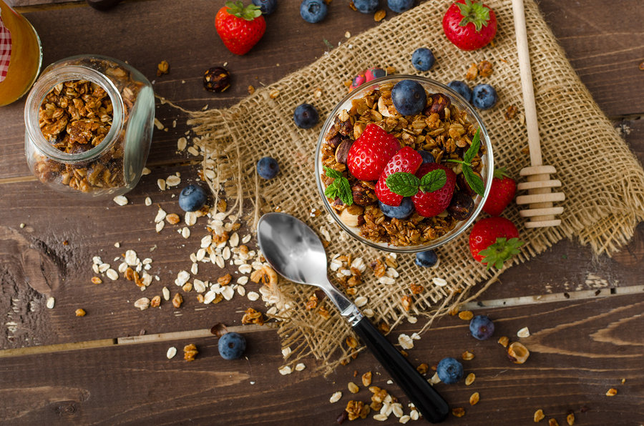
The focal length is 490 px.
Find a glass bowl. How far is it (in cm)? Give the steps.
Pixel: (470, 118)
Edge pixels: (381, 78), (438, 245)
Apparent size = √((438 - 381)² + (245 - 78)²) = 176 px
Real size ≈ 9.7 cm
Distance from the camera = focal length · real size / apparent size = 490 · 9.7 / 176 = 27.0 cm
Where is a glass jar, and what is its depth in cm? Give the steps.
Pixel: (89, 127)
Edge pixels: (79, 197), (99, 56)
Apparent size = √((99 - 79)² + (197 - 56)²) = 142 px
Real size ≈ 8.2 cm
Distance from the camera = focal length · real size / apparent size = 490 · 8.2 / 142 = 28.3 cm
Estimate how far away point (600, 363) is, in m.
0.31
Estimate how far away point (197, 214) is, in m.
0.32
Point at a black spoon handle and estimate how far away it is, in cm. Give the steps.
Pixel: (403, 373)
Edge pixels: (358, 322), (444, 419)
Apparent size = √((444 - 358)² + (419 - 322)²) = 130 px
Real size ≈ 7.9 cm
Distance from the camera = focal length · real size / apparent size = 490 · 7.9 / 130 = 29.8 cm
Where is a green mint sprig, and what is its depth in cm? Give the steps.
Pixel: (467, 165)
Edge pixels: (474, 191), (476, 129)
Apparent size = √((476 - 474)² + (191 - 129)²) = 62 px
Real size ≈ 3.0 cm
Distance from the camera = focal length · real size / apparent size = 490 · 3.0 / 62 = 23.7 cm
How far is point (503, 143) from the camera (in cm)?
30.4
